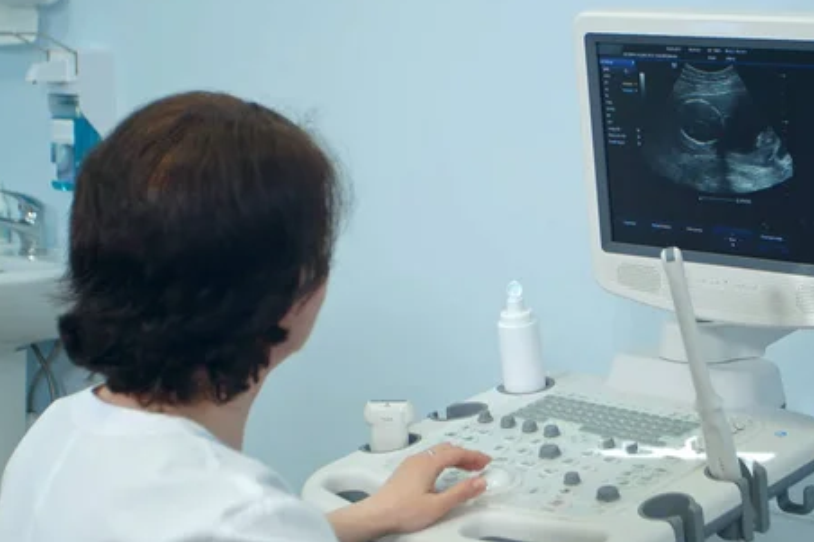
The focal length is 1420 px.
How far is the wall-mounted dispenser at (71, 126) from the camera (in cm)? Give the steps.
Opposite edges: (59, 48), (70, 191)
Actual size ≈ 28.6 cm
Size in pixels = √((70 - 59)² + (191 - 48)²) = 143 px
Distance from the camera = focal length × actual size / size in pixels = 1420 × 28.6 / 143 = 284.0 cm
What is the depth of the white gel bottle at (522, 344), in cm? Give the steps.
Opposite edges: (515, 280), (525, 394)
Actual size ≈ 13.3 cm
Size in pixels = √((525 - 515)² + (394 - 280)²) = 114 px
Distance from the camera = focal length × actual size / size in pixels = 1420 × 13.3 / 114 = 165.7 cm
